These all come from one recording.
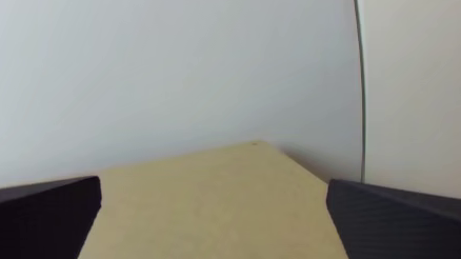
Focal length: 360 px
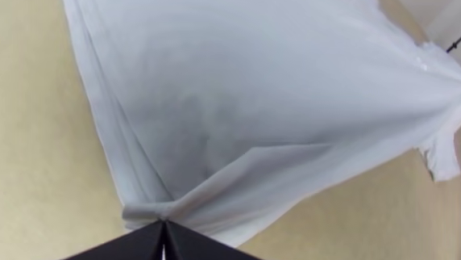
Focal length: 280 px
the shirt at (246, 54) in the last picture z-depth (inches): 11
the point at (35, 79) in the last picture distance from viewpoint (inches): 8
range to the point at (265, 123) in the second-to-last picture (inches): 26
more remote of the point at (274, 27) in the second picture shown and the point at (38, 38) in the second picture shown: point at (274, 27) in the second picture shown
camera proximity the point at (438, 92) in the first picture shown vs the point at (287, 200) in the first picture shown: point at (287, 200) in the first picture shown
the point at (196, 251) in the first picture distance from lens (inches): 13
